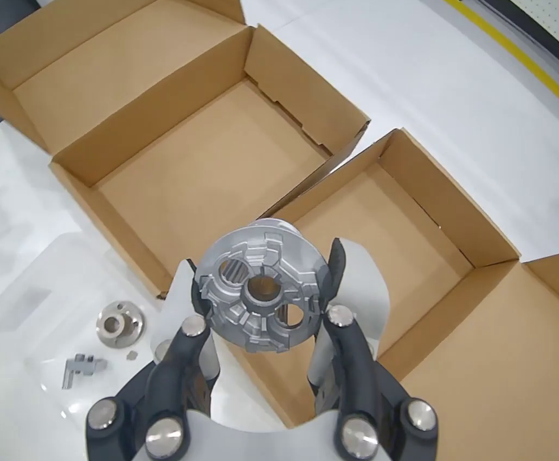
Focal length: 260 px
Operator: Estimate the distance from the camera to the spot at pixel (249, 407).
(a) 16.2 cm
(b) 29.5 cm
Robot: b
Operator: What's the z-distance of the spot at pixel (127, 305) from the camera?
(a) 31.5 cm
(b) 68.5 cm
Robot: a
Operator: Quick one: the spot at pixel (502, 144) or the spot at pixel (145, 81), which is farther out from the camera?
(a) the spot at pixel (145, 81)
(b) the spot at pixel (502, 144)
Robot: b
